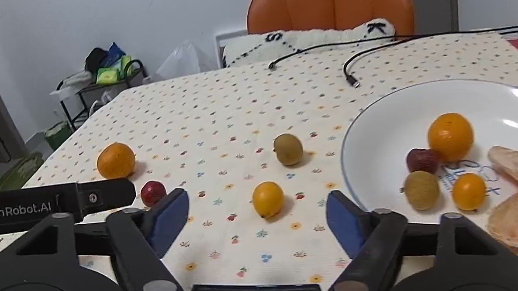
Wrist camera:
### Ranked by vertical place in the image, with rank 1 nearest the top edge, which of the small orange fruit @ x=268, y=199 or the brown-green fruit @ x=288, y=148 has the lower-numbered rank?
the brown-green fruit

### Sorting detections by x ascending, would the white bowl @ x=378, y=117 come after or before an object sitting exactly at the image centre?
after

